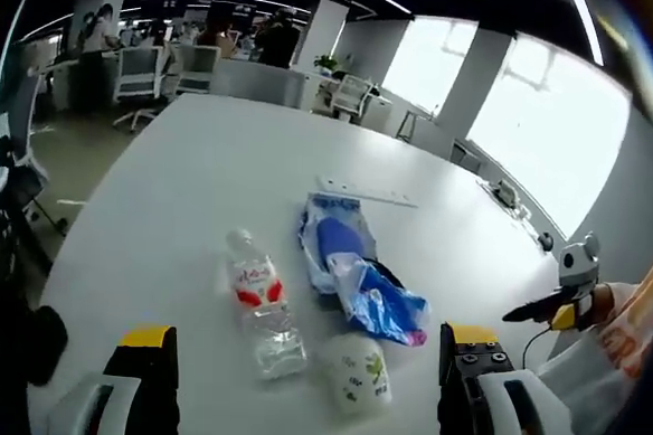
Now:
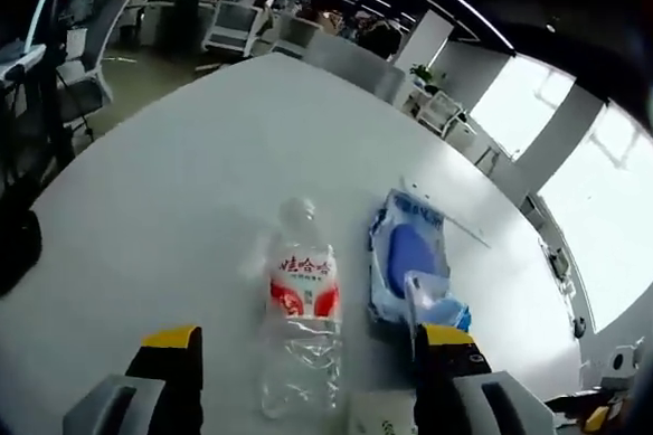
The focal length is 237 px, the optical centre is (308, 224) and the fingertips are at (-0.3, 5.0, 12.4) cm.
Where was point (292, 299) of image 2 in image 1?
[253, 297]
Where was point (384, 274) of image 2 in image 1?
[318, 262]
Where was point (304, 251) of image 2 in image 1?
[250, 265]
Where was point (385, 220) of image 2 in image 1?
[308, 221]
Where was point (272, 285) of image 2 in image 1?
[237, 293]
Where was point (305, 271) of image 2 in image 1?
[255, 277]
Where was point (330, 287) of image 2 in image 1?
[273, 282]
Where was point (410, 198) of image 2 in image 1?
[325, 196]
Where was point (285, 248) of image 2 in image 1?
[236, 268]
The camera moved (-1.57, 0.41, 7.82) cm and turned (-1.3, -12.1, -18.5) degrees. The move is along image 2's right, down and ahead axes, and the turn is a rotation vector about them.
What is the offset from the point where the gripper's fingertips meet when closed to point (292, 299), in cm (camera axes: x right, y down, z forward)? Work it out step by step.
Same point in image 1: (253, 297)
Lens distortion: small
With the camera's turn undone = (253, 297) rotated by (1.3, 12.1, 18.5) degrees = (285, 276)
Parallax in y = 276 − 299 = -23 px
Pixels from centre = 276 − 224 = 52 px
Depth = (focal length × move down − pixels from centre × move ahead) / parallax = (237 × 0.41 − 52 × 7.82) / (-23) = (97.17 − 406.64) / (-23) = -309.47 / (-23) = 13.5 cm
Right of the camera ≈ -0.9 cm
Down from the camera ≈ 4.5 cm
Offset = (right, down, depth) − fingertips = (-0.9, 4.5, 13.5) − (-0.3, 5.0, 12.4) = (-0.6, -0.5, 1.1) cm
Between the fingers? maybe
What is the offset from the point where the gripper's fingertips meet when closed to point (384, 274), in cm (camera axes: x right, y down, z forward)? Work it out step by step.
Same point in image 1: (318, 262)
Lens distortion: too large to triangulate
Depth ≈ 24.1 cm
Right of the camera ≈ 8.1 cm
Down from the camera ≈ 5.4 cm
Offset = (right, down, depth) − fingertips = (8.1, 5.4, 24.1) − (-0.3, 5.0, 12.4) = (8.4, 0.4, 11.7) cm
Between the fingers? no
